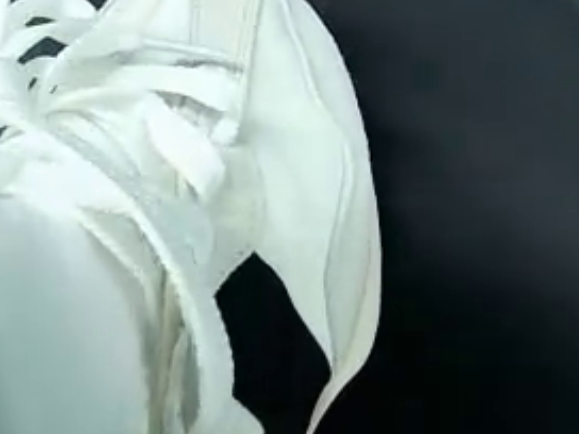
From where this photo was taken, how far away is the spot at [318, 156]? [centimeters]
13.1 cm.

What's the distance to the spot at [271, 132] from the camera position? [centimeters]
12.9 cm.

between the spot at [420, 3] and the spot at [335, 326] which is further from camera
The spot at [420, 3].

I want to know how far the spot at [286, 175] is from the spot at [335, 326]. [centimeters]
4.7 cm.

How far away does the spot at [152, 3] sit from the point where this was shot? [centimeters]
13.2 cm.

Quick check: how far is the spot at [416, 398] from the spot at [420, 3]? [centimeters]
16.1 cm.

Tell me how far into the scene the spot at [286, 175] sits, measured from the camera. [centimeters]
12.9 cm.

